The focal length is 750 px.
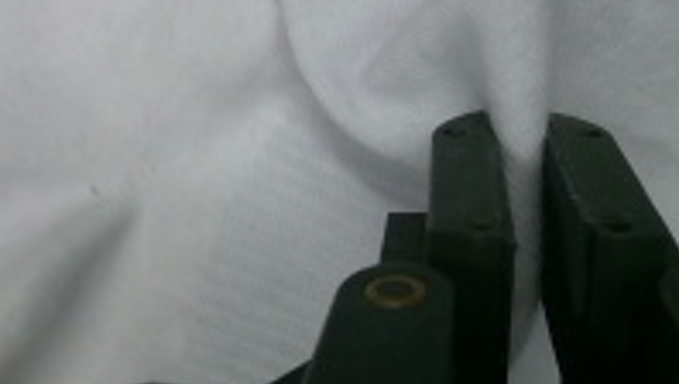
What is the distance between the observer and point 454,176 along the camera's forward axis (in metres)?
0.084

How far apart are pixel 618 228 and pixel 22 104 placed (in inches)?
3.90

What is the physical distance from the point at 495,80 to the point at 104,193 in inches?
2.37

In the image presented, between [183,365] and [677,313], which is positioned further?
[183,365]

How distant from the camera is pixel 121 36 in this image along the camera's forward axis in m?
0.114

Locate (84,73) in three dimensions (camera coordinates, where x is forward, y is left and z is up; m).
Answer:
(0.117, 0.038, 0.018)

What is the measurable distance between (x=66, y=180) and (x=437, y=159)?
0.059 meters

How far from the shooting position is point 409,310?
68 millimetres

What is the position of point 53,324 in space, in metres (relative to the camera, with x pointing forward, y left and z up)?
(0.116, 0.040, -0.019)

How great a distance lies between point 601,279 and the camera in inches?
2.84

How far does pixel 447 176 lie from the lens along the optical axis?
0.277ft

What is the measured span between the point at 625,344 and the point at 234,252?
6.0cm

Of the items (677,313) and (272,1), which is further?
(272,1)

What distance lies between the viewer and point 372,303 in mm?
70

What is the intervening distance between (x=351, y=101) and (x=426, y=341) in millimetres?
49

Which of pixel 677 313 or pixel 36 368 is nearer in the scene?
pixel 677 313

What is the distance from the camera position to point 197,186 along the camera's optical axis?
0.115 metres

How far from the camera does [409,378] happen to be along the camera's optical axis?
0.060m

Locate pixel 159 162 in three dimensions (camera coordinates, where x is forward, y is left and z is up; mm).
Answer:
(115, 26, 5)

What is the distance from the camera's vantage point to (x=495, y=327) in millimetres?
75
